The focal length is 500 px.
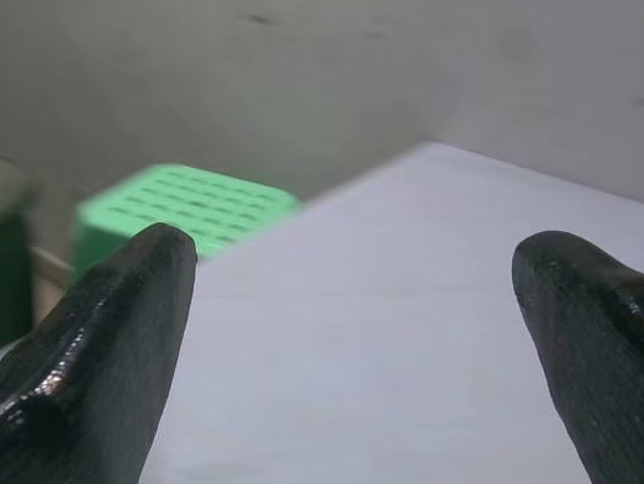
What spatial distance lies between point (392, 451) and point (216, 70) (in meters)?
0.805

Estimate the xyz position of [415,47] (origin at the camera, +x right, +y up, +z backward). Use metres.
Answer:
(0.146, 0.306, -0.775)

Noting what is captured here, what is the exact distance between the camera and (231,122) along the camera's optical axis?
35.34 inches

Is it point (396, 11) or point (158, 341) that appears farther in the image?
point (396, 11)

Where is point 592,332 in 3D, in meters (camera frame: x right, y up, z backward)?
(0.040, -0.013, -0.075)

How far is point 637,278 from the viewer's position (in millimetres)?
74

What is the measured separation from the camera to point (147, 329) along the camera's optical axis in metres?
0.074

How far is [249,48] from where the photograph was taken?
2.753ft

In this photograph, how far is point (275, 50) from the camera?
32.43 inches

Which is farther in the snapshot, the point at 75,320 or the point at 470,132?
the point at 470,132

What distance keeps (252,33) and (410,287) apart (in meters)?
0.650

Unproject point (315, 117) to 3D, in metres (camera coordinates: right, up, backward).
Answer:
(-0.011, 0.209, -0.832)

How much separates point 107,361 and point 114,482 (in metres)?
0.018

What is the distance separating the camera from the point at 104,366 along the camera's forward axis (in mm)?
61

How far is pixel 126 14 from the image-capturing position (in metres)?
0.924

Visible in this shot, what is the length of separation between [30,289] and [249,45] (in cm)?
57.3

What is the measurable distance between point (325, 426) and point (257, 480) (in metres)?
0.040

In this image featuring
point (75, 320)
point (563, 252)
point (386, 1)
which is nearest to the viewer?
point (75, 320)

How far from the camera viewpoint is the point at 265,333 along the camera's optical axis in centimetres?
26.1

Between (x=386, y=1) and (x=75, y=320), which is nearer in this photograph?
(x=75, y=320)

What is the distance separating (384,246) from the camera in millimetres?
387

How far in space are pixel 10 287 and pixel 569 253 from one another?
3.089 feet

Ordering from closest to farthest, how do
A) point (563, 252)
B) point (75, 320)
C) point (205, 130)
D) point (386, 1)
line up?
point (75, 320)
point (563, 252)
point (386, 1)
point (205, 130)
